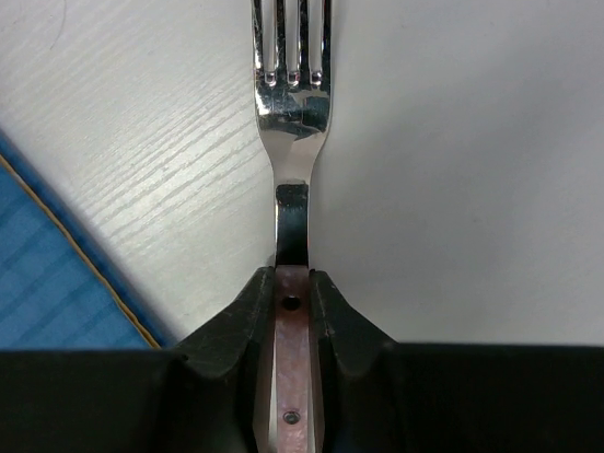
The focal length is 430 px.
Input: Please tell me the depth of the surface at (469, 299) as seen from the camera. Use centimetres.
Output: 14.9 cm.
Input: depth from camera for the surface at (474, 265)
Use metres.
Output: 0.146 m.
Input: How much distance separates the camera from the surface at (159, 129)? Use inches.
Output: 5.4 in.
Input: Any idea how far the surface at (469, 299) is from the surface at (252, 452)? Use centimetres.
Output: 10.1 cm.
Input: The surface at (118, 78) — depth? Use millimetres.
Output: 133 mm.
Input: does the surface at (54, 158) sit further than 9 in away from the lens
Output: No.
